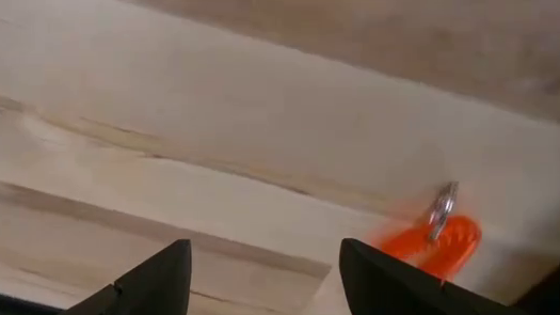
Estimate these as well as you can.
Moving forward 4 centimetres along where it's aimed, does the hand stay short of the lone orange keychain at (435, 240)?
No.

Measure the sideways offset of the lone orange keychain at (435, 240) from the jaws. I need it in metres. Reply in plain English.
For the fingers to line up with the lone orange keychain at (435, 240), the hand should shift 0.071 metres to the right.

